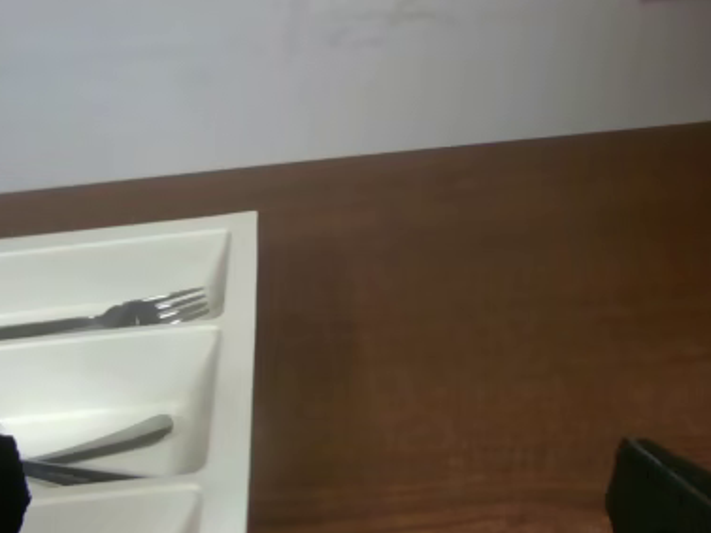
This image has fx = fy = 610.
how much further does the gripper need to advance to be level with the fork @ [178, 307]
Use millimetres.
294 millimetres.
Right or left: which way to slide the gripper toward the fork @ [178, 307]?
Left, no doubt.
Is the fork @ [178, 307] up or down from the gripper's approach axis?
It's down.
